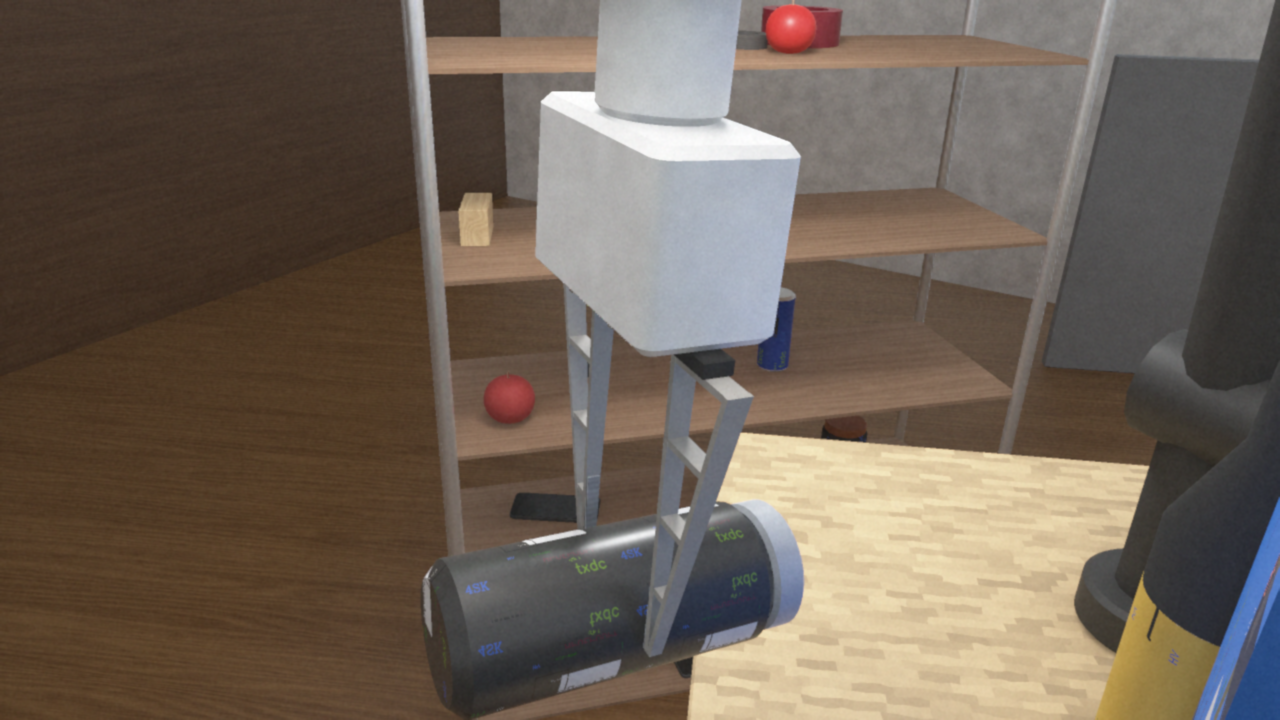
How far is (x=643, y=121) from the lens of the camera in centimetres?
27.4

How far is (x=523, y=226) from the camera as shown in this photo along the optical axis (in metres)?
1.349

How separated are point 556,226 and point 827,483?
0.549m

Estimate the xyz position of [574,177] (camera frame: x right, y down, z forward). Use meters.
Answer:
(-0.021, -0.060, 0.297)

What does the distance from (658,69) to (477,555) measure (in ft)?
0.620

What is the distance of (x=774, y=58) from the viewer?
46.13 inches

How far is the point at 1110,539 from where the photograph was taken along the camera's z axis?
0.739 metres

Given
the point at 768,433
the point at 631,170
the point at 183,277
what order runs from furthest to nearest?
the point at 183,277 → the point at 768,433 → the point at 631,170

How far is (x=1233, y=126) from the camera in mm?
2401

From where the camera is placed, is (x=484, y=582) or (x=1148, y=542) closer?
(x=484, y=582)

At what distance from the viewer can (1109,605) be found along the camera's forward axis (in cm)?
61.7

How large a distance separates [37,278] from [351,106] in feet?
4.148

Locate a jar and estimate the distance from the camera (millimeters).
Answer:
(597, 606), 335 millimeters

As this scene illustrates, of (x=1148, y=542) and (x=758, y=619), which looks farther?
(x=1148, y=542)

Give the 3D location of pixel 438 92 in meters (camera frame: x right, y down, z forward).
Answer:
(-0.842, -1.117, 3.776)

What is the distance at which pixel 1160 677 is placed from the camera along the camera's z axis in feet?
1.454

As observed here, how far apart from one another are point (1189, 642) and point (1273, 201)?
24.1cm

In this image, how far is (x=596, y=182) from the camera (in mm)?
281
